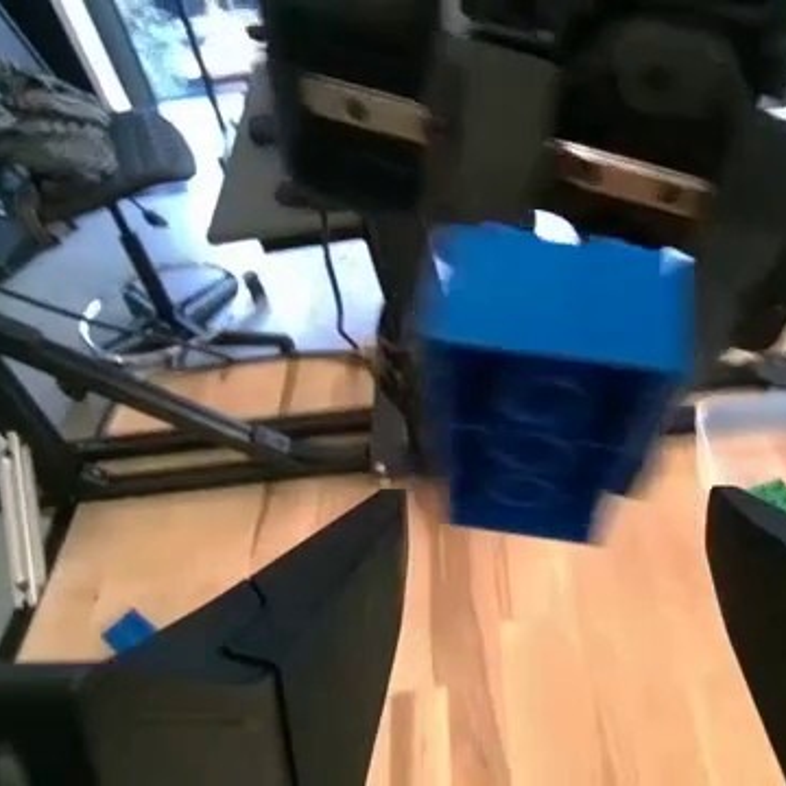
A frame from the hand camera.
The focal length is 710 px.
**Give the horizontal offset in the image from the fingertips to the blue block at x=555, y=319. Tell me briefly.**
0.3 centimetres to the left or so.

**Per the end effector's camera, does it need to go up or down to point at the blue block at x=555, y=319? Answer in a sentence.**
It's up.

